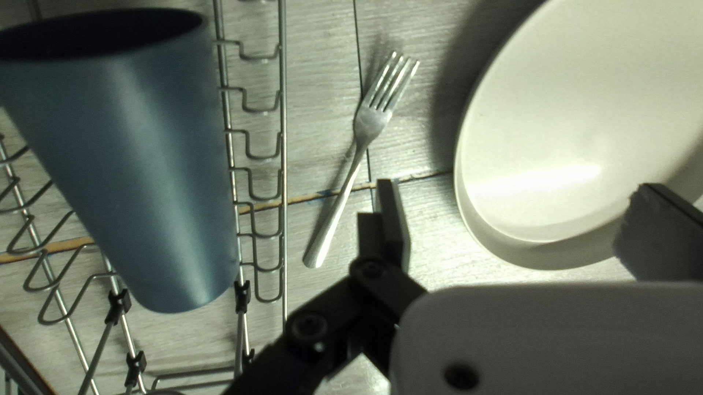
distance from camera to the spot at pixel (22, 233): 26.4 centimetres.
measured depth of the cup at (146, 168): 15.9 centimetres.
larger camera distance the spot at pixel (298, 164) or the spot at pixel (211, 321): The spot at pixel (211, 321).
Euclidean distance the fork at (371, 121) to the cup at (146, 168): 15.5 centimetres.
